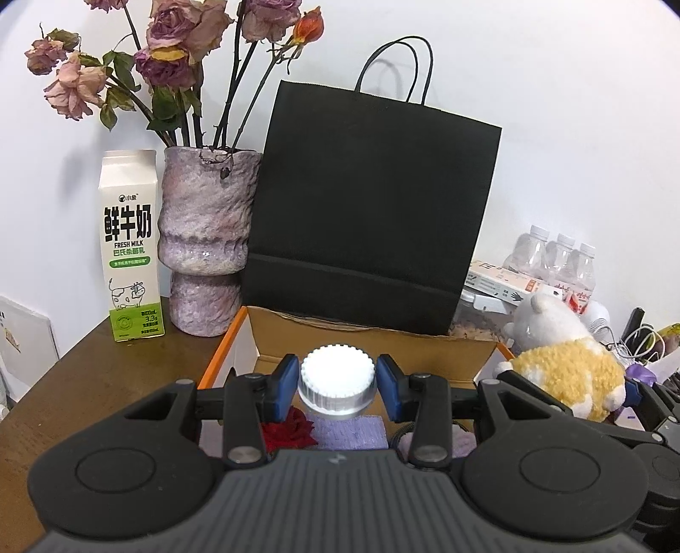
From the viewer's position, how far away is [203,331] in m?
0.388

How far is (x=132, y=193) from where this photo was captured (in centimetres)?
28.5

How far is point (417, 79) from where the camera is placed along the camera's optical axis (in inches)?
14.69

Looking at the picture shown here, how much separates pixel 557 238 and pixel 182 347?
582 millimetres

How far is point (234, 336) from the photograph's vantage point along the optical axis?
29.7 centimetres

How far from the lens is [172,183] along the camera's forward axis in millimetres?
308

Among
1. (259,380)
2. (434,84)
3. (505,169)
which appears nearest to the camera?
(259,380)

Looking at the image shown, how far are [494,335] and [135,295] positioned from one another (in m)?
0.467

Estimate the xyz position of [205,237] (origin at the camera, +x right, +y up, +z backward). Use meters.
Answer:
(-0.148, 0.052, -0.328)

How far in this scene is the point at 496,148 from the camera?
290mm

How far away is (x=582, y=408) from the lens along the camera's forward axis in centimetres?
11.6

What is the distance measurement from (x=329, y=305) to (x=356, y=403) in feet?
0.792

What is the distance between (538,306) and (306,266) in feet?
0.798

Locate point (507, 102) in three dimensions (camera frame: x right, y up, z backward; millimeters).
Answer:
(256, 276, -374)

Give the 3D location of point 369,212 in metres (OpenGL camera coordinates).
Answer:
(0.033, 0.077, -0.334)

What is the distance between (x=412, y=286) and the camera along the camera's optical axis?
358 millimetres

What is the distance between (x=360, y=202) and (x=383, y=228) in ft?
0.124

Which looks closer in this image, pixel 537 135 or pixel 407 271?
pixel 407 271

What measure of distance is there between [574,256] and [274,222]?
0.498m

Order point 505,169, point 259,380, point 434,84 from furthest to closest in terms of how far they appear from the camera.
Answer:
1. point 505,169
2. point 434,84
3. point 259,380

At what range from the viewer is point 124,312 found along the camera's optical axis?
0.326 m

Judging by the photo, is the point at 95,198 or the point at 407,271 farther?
the point at 95,198

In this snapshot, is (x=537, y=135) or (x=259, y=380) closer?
(x=259, y=380)
